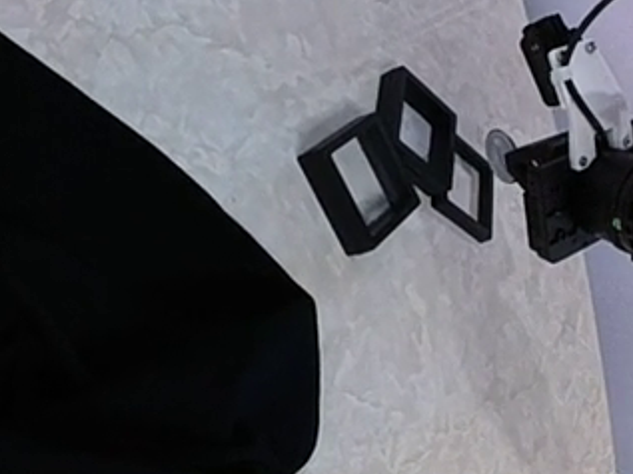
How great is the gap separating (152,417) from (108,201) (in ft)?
0.337

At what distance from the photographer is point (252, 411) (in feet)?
0.991

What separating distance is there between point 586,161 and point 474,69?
227 millimetres

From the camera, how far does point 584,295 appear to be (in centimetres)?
67.6

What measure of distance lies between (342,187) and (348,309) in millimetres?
73

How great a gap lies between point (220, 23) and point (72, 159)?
142mm

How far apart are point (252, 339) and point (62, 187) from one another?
0.358 feet

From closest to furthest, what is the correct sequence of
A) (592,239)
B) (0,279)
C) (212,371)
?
(0,279), (212,371), (592,239)

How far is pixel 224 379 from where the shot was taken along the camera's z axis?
293 mm

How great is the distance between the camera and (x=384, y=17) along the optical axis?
0.522m

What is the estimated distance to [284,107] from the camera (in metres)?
0.419

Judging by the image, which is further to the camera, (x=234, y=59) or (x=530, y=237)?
(x=530, y=237)

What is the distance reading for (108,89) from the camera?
0.330 metres

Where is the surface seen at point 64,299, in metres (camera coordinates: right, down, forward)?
(-0.100, 0.026, 0.268)

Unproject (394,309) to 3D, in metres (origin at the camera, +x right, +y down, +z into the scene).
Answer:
(0.051, 0.047, 0.453)

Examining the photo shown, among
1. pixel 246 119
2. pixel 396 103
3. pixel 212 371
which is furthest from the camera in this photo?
pixel 396 103

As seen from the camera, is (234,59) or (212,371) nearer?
(212,371)

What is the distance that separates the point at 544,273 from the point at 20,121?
485mm

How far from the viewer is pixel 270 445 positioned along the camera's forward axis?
30.7 cm

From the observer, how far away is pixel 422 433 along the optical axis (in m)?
0.448

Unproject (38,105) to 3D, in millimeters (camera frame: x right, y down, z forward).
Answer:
(-125, -58, 294)

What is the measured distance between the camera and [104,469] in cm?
21.8
